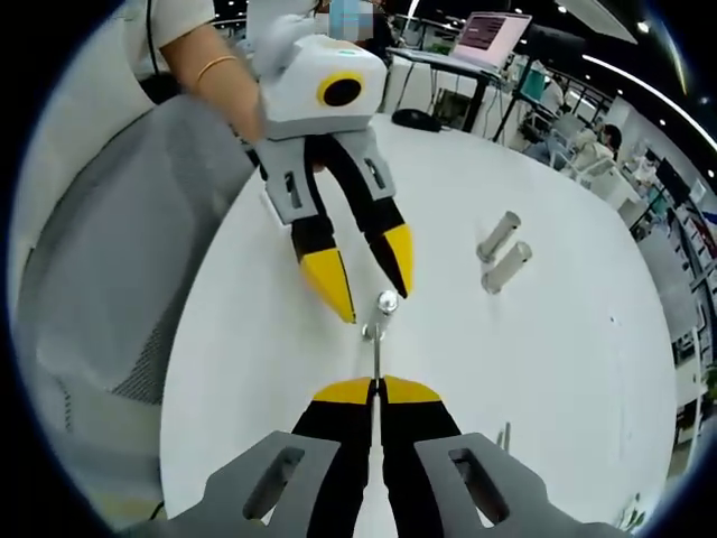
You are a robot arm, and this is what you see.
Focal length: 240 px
* **the point at (267, 434) camera depth:** 0.132 metres
* **range to the point at (529, 231):** 0.299 metres
* **closer one (the point at (276, 276), the point at (207, 210)):** The point at (276, 276)
* **distance between the point at (537, 418) and the point at (529, 231):** 0.262 metres
* **lens-to-point at (290, 133) distance:** 0.126 metres
* **lens-to-point at (486, 163) distance:** 0.396 metres
